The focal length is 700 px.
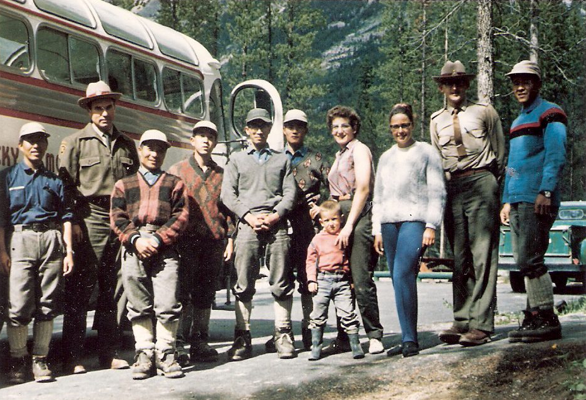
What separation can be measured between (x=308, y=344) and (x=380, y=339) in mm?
809

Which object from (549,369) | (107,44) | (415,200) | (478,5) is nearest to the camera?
(549,369)

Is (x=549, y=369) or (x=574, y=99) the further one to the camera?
(x=574, y=99)

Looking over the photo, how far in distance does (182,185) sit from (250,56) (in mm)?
9047

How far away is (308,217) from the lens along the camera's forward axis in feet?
19.9

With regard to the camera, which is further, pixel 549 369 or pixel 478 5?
pixel 478 5

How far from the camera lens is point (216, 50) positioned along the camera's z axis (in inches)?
528

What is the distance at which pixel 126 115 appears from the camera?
7.57 metres

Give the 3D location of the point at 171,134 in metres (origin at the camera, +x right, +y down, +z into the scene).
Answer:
(-1.52, -0.82, 8.73)

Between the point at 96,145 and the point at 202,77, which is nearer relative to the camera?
the point at 96,145

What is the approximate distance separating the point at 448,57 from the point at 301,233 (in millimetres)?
4868

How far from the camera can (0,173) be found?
5.39 m

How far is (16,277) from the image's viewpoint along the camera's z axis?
5.19 metres

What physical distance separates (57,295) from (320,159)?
245 centimetres

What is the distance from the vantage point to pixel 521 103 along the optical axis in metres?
5.43

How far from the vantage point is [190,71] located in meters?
9.38

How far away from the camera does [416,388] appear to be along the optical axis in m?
4.56

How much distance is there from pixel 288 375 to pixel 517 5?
6.30 metres

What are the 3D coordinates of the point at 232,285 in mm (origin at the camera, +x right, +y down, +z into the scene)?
(-574, 811, 6609)

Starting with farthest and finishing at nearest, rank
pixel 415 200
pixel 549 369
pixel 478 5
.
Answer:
pixel 478 5 → pixel 415 200 → pixel 549 369

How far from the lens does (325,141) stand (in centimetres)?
1157

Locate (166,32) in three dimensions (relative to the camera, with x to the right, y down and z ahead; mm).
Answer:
(-1619, -2139, 8898)

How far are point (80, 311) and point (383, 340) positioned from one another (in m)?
2.79
